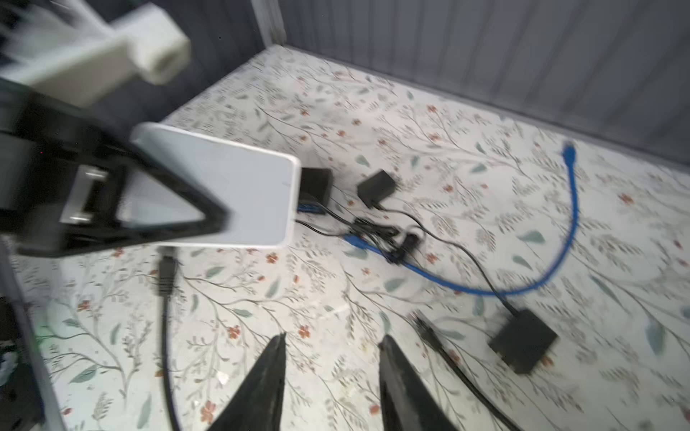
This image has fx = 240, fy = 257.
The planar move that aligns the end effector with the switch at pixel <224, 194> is 0.07 m to the left and 0.02 m up.
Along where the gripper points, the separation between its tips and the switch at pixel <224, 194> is 0.09 m.
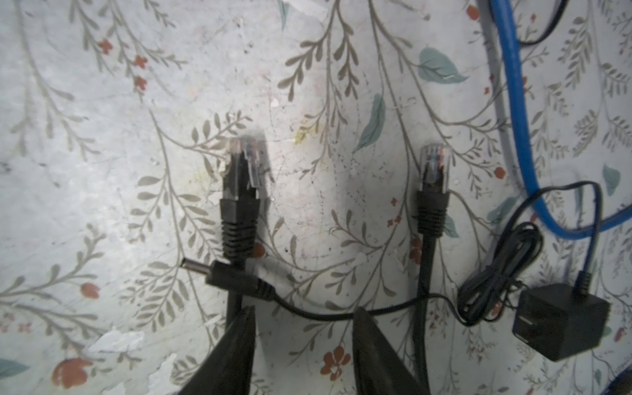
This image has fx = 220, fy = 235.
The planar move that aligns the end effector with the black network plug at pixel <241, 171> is 0.02 m to the left and 0.06 m up.
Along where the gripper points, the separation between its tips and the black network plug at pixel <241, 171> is 0.02 m.
